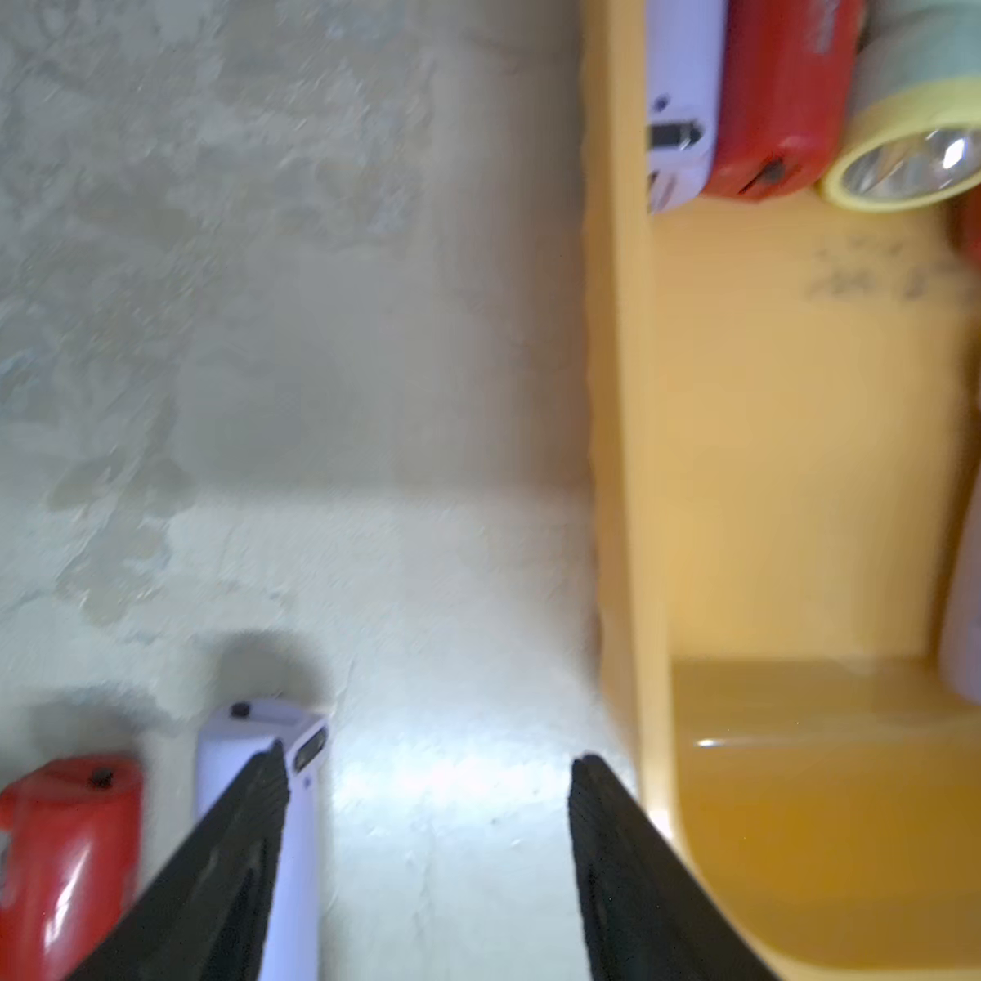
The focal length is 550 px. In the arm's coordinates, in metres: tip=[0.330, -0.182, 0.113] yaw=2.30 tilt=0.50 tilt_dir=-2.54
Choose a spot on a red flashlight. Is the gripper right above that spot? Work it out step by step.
Red flashlight: at (787, 38)
Spot straight below the gripper: (417, 640)
Offset right in the image ≈ 0.104 m
Offset up in the image ≈ 0.169 m
Image right, in the arm's axes = (cos(yaw), sin(yaw)) = (cos(2.30), sin(2.30)) = (-0.666, 0.746)
Image up, in the arm's axes = (-sin(yaw), cos(yaw)) = (-0.746, -0.666)
Move = offset right × image right + offset up × image up = 0.104 × (-0.666, 0.746) + 0.169 × (-0.746, -0.666) = (-0.195, -0.035) m
Target = tip + move = (0.330, -0.182) + (-0.195, -0.035) = (0.135, -0.217) m
Distance to move = √((-0.195)² + (-0.035)²) = 0.198 m
Lined up (within 0.02 m)? 0.198 ≥ 0.02, so no
